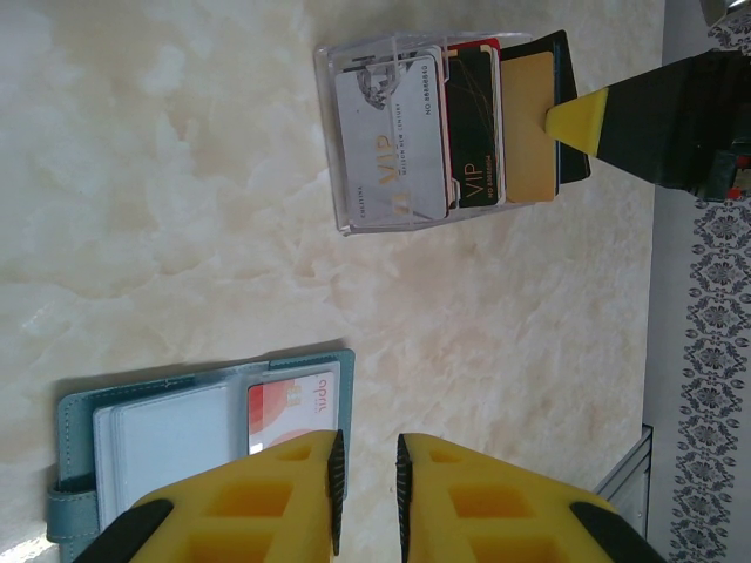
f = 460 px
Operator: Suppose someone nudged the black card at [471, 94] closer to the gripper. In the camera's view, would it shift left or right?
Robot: Left.
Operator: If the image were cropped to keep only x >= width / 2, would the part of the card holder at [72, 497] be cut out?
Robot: Yes.
